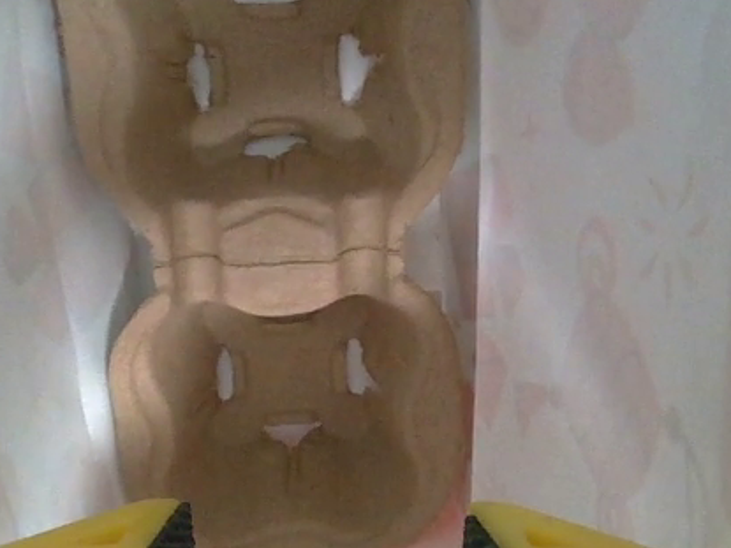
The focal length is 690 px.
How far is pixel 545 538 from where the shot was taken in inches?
3.10

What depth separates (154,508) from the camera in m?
0.082

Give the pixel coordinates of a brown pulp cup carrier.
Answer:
(272,196)

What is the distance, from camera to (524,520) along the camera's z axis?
82 millimetres

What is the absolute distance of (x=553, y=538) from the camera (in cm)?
7.8

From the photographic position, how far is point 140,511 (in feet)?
0.266
